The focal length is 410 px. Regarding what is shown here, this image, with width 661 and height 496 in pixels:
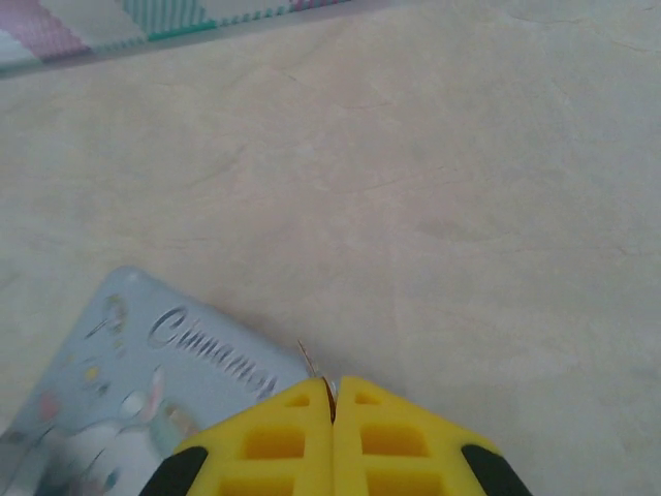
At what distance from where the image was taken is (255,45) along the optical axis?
1.162ft

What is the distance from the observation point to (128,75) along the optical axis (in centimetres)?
40.5

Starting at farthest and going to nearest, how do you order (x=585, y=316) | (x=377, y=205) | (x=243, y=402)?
(x=377, y=205) → (x=585, y=316) → (x=243, y=402)

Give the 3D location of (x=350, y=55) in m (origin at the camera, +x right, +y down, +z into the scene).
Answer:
(0.019, -0.151, 0.313)

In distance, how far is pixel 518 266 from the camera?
22.3cm

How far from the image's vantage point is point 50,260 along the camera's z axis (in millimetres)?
357

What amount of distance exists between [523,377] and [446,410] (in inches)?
1.67

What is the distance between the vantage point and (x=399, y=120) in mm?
279

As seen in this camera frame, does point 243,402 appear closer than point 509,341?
Yes

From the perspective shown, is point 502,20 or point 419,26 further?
point 419,26

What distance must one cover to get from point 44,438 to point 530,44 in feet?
1.165

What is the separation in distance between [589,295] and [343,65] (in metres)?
0.231

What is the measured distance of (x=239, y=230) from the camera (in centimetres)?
29.6

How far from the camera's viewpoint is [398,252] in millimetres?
249

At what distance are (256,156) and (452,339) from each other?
0.638ft

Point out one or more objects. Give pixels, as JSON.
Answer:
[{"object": "key", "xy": [310, 359]}]

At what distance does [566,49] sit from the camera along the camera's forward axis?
0.254 metres

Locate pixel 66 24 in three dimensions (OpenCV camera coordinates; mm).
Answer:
(-282, -245, 437)
